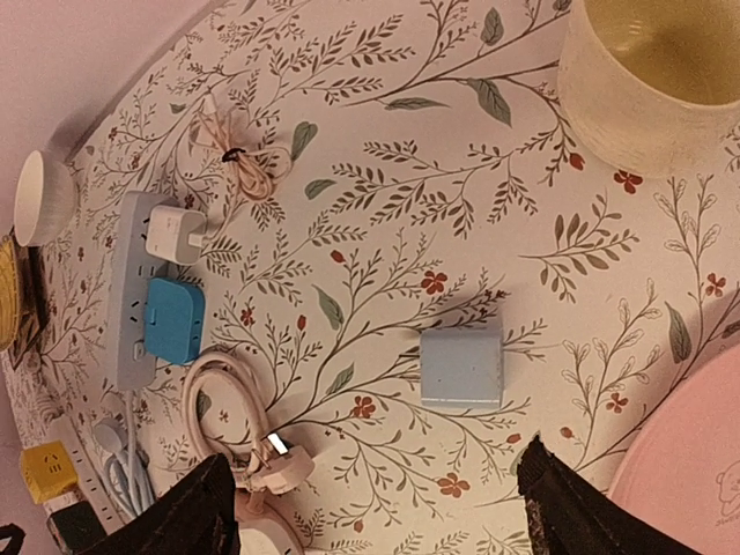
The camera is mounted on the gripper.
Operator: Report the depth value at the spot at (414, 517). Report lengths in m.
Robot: 0.225 meters.
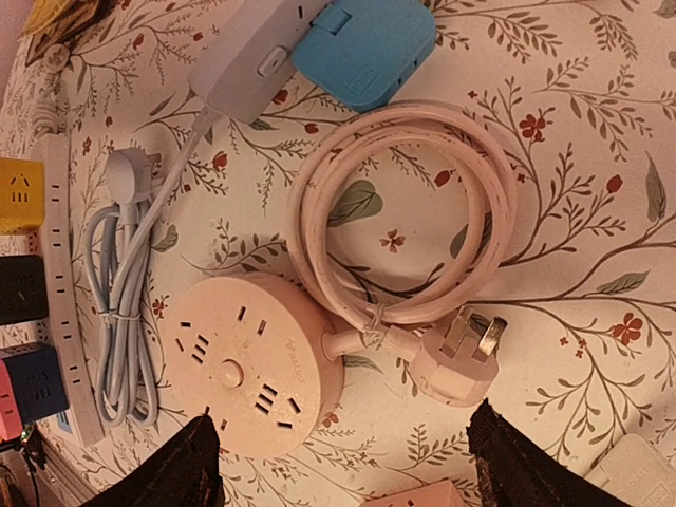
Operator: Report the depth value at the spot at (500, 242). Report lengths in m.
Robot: 0.133 meters.
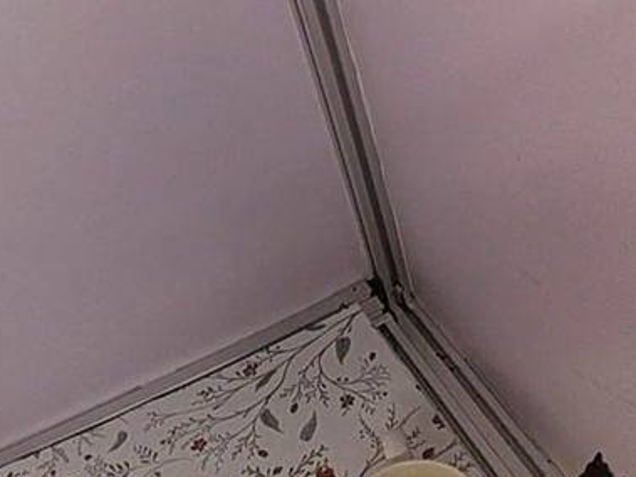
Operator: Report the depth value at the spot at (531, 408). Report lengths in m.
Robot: 0.426 meters.
